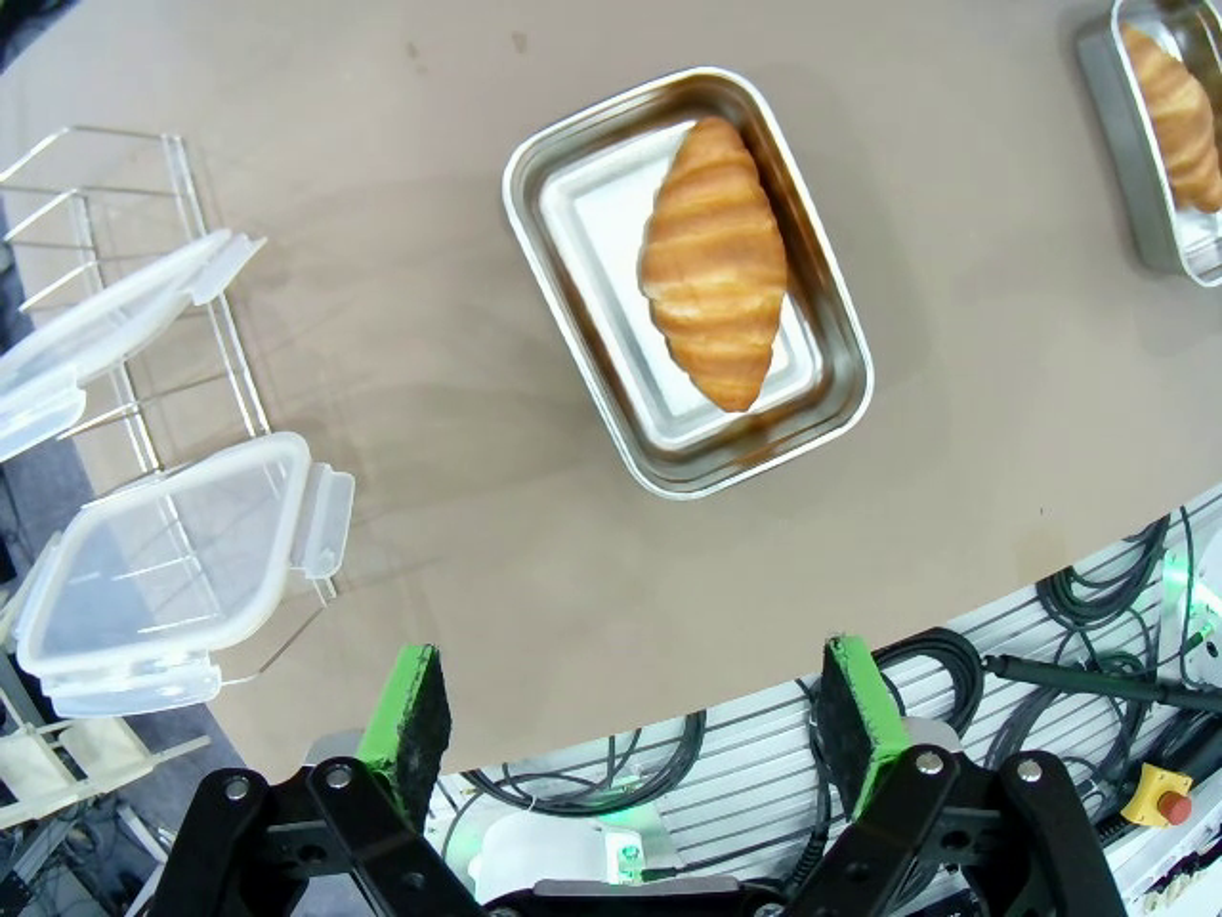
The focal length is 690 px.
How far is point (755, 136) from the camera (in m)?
0.300
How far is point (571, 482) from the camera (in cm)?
38.5
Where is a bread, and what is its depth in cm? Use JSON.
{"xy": [715, 276], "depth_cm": 31.2}
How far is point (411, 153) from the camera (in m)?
0.335
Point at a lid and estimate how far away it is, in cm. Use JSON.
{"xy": [167, 572], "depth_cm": 35.2}
